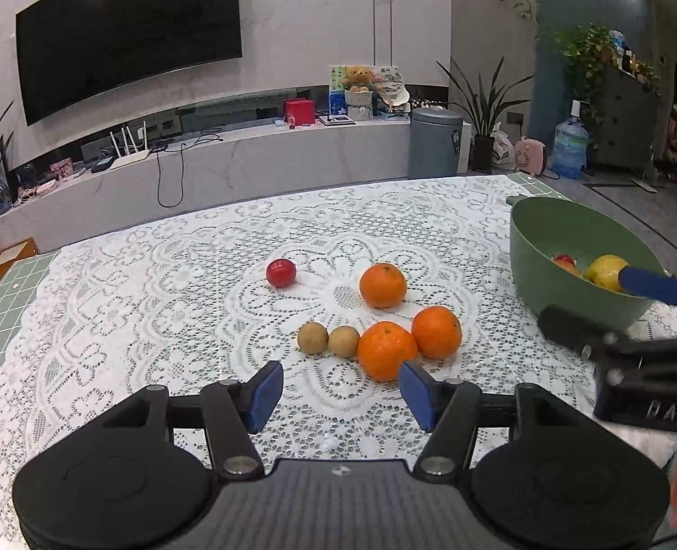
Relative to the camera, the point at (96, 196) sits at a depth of 128 centimeters.
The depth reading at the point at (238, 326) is 31 centimeters.
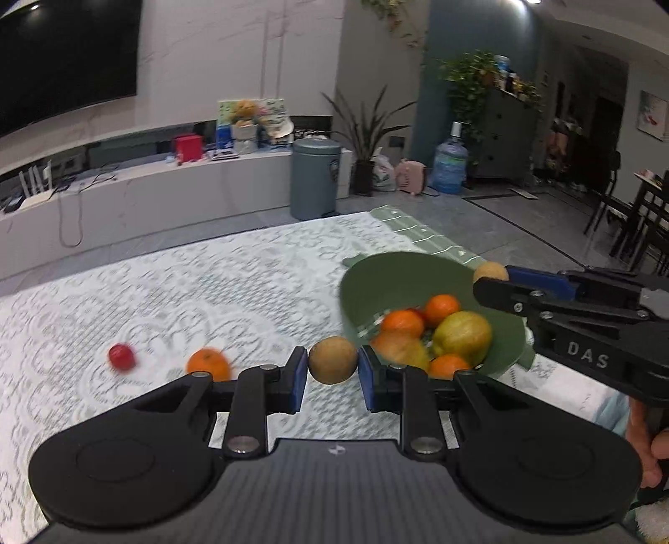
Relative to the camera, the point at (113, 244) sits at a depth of 125 centimeters.
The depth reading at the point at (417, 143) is 235 centimeters.
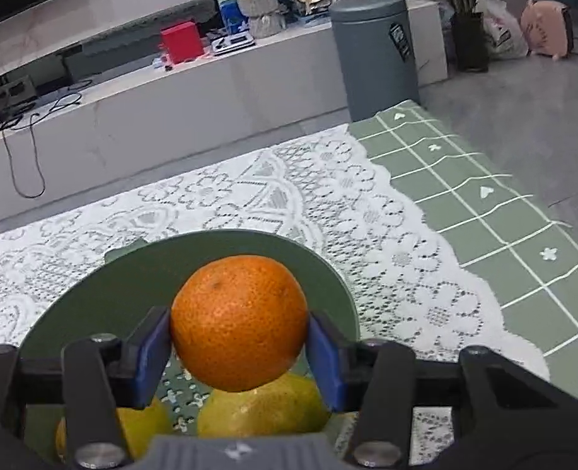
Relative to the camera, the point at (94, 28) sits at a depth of 154 centimeters.
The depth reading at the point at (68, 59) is 160 centimeters.
